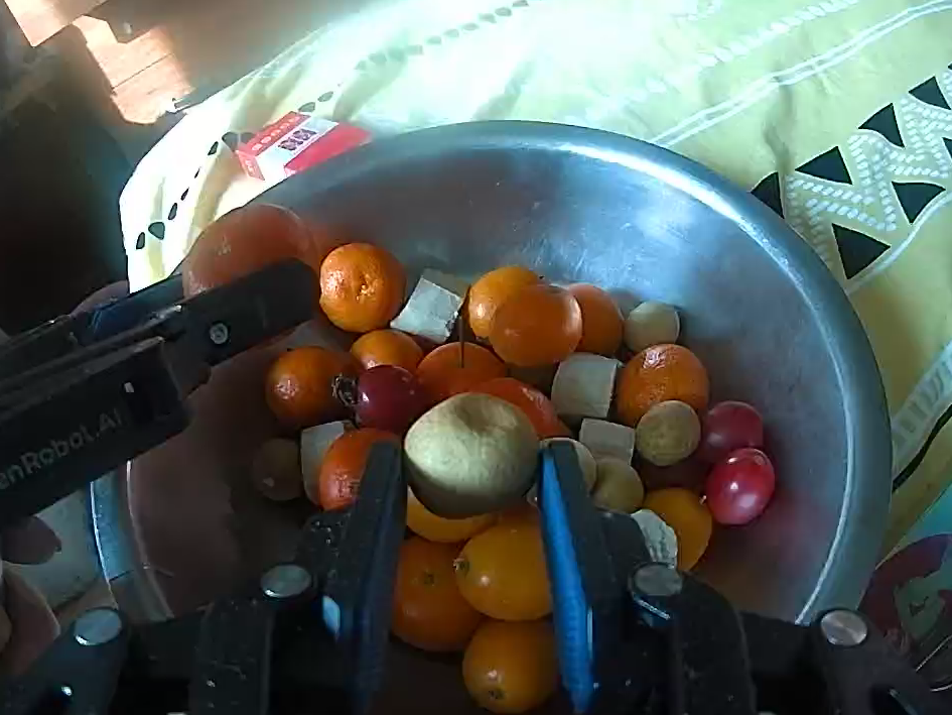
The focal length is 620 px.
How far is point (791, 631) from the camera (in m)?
0.07
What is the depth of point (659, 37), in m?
0.44
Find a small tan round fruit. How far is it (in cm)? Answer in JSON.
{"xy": [470, 454], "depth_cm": 11.1}
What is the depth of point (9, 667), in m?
0.10
